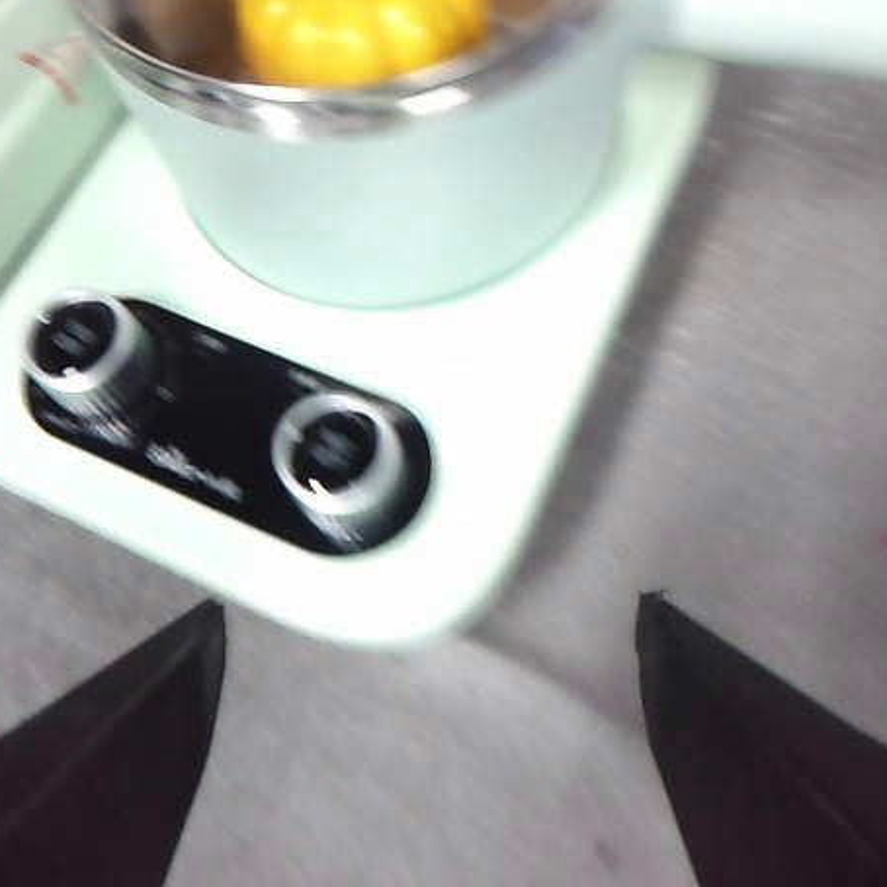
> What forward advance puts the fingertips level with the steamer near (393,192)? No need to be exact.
123 mm.
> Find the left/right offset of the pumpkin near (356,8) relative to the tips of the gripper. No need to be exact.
21 mm to the left.
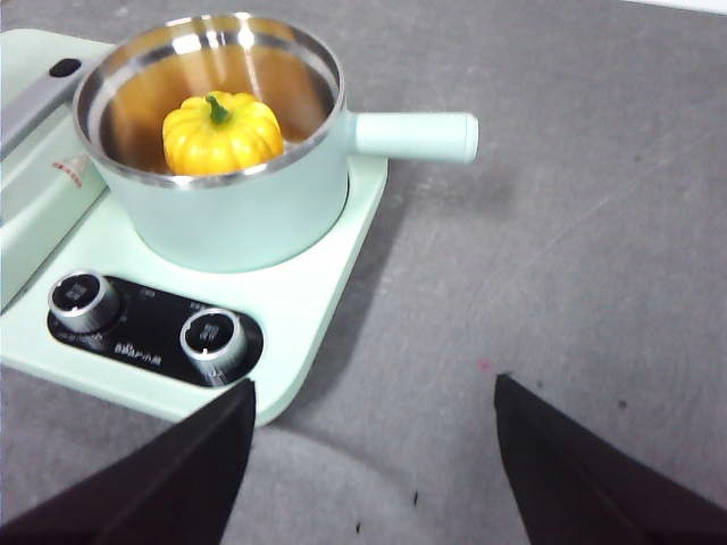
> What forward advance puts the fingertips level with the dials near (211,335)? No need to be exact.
149 mm.
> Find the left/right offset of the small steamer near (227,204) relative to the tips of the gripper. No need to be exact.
80 mm to the left.
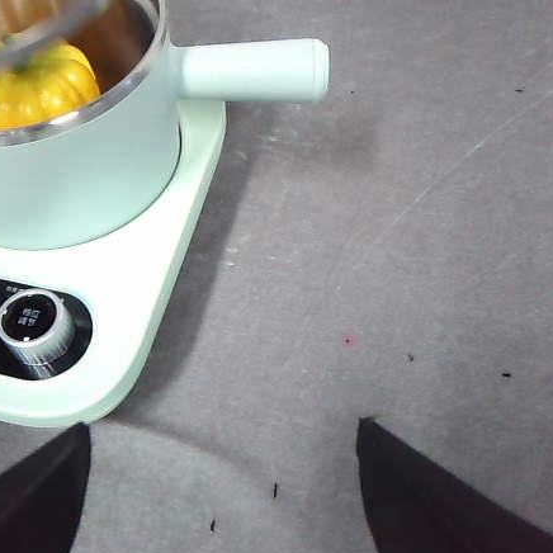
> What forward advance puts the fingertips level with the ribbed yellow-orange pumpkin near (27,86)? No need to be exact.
232 mm.
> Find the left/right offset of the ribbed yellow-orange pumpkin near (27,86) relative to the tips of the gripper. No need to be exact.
106 mm to the left.
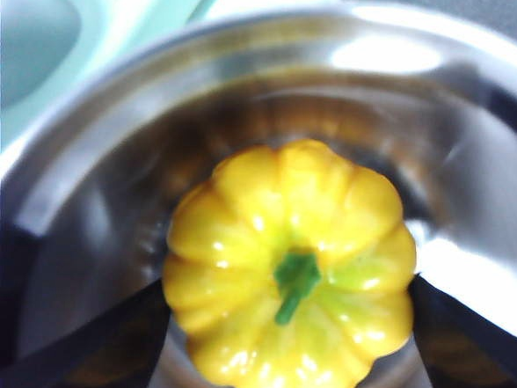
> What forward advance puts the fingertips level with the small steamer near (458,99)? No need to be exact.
18 mm.
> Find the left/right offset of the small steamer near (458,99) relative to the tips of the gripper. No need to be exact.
50 mm to the right.
